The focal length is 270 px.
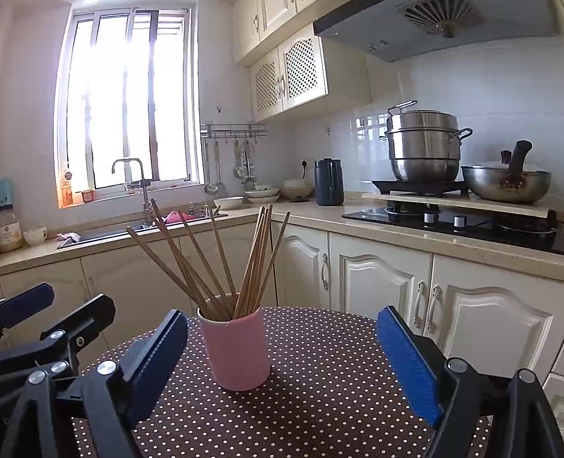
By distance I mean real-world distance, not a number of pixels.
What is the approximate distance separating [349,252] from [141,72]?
169.4 centimetres

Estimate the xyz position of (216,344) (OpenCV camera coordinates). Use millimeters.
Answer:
(-78, 138, 301)

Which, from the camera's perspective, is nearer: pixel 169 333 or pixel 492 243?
pixel 169 333

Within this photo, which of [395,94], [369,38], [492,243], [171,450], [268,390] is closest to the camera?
[171,450]

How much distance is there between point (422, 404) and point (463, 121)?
4.092ft

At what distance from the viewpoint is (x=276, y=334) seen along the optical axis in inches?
17.52

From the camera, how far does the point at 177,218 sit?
128.5 cm

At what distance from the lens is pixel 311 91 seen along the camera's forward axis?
4.127 feet

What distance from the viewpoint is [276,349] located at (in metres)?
0.40

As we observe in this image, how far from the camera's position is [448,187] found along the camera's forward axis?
2.514 ft

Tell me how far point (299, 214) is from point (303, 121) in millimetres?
946

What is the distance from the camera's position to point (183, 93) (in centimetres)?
160.4

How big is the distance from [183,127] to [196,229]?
90.9cm

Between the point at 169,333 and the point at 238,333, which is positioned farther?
the point at 238,333

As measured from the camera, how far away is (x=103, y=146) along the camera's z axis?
138.2 cm

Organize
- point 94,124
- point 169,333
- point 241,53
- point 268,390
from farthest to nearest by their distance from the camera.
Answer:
point 241,53, point 94,124, point 268,390, point 169,333

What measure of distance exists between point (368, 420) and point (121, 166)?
1.75 m

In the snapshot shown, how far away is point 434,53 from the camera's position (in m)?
0.93

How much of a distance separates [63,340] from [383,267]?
2.626 ft

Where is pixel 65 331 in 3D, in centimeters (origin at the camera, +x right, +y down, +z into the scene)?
(-10.4, 4.8, 9.3)

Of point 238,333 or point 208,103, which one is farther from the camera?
point 208,103

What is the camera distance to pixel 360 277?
2.839 feet

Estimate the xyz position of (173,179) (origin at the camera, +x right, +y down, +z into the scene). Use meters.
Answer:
(-0.695, -0.320, 1.641)
